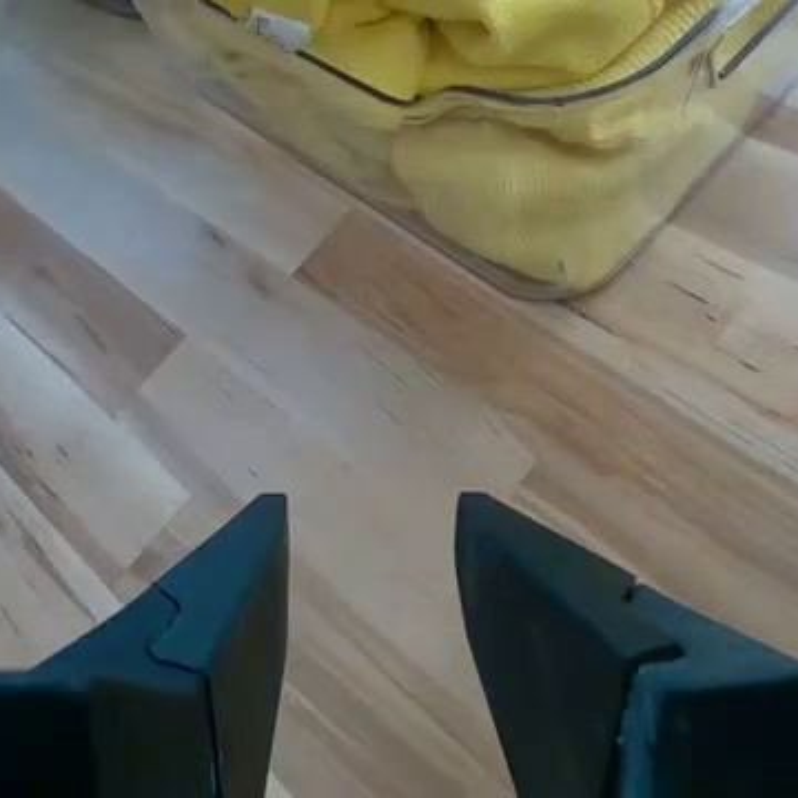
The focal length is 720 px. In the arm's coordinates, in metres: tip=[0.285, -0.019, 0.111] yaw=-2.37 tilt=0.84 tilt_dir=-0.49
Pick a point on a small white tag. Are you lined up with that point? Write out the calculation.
Small white tag: at (293, 34)
Where the gripper would land, going straight down: (484, 626)
Gap right in the picture ~ -0.032 m
Gap up in the picture ~ 0.168 m
Picture right, in the arm's axes = (cos(yaw), sin(yaw)) = (cos(-2.37), sin(-2.37)) = (-0.717, -0.697)
Picture up, in the arm's axes = (-sin(yaw), cos(yaw)) = (0.697, -0.717)
Move = gap right * picture right + gap up * picture up = -0.032 * (-0.717, -0.697) + 0.168 * (0.697, -0.717) = (0.140, -0.098) m
Target = tip + move = (0.285, -0.019) + (0.140, -0.098) = (0.425, -0.117) m
Length of the move = sqrt(0.140**2 + (-0.098)**2) = 0.171 m
Lined up (within 0.02 m)? 0.171 >= 0.02, so no
